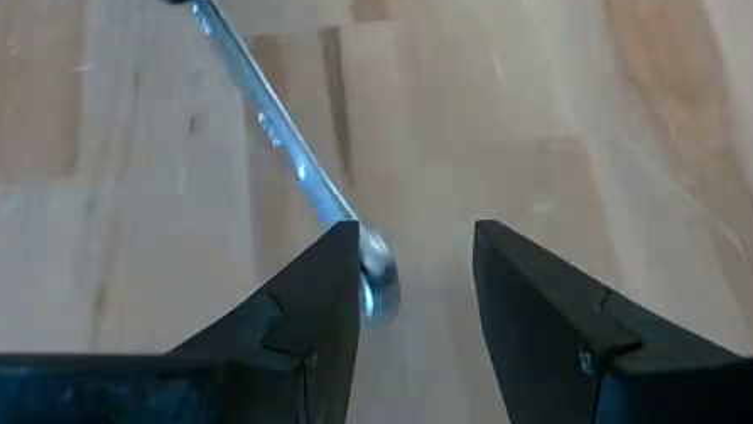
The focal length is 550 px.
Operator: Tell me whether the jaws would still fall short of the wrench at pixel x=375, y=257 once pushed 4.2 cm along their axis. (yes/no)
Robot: No
